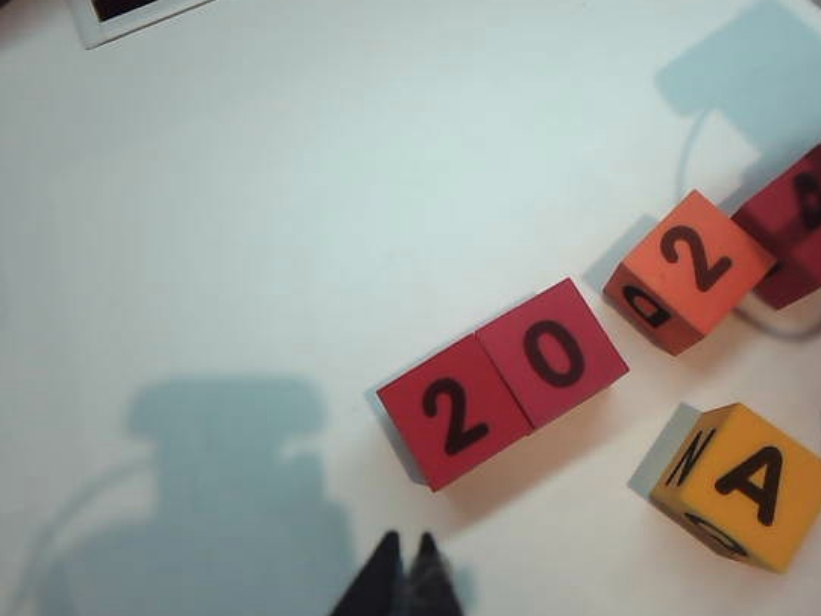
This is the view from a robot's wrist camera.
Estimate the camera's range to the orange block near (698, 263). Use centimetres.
Its depth is about 31.5 centimetres.

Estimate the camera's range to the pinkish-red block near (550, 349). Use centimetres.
Its depth is about 30.5 centimetres.

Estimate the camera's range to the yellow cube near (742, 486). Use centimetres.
Its depth is about 28.9 centimetres.

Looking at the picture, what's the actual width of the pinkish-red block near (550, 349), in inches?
Looks like 1.9 inches.

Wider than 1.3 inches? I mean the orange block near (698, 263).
yes

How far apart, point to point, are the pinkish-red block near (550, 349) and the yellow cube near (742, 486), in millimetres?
I get 97 millimetres.

